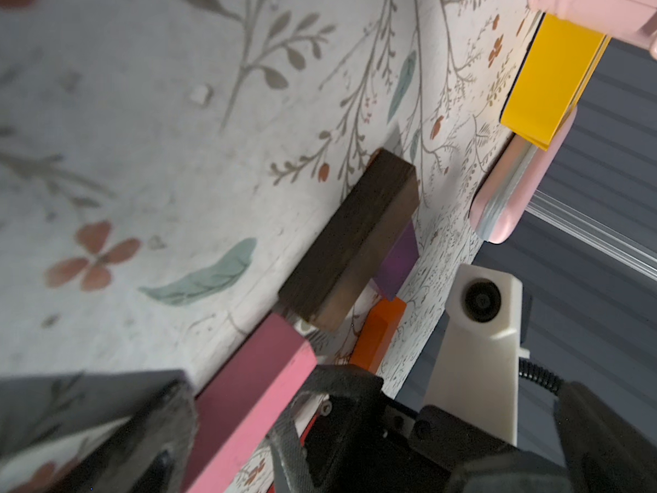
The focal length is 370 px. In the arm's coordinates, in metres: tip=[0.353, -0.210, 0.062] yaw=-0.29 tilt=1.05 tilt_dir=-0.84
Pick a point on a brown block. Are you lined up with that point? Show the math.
Brown block: at (321, 289)
Spot straight below the gripper: (256, 305)
Gap right in the image ≈ 0.014 m
Gap up in the image ≈ -0.003 m
Image right, in the arm's axes = (cos(yaw), sin(yaw)) = (cos(-0.29), sin(-0.29)) = (0.958, -0.286)
Image up, in the arm's axes = (-sin(yaw), cos(yaw)) = (0.286, 0.958)
Move = gap right * image right + gap up * image up = 0.014 * (0.958, -0.286) + (-0.003) * (0.286, 0.958) = (0.013, -0.007) m
Target = tip + move = (0.353, -0.210) + (0.013, -0.007) = (0.366, -0.217) m
Distance to move = sqrt(0.013^2 + (-0.007)^2) = 0.015 m
Lined up (within 0.02 m)? 0.015 < 0.02, so yes
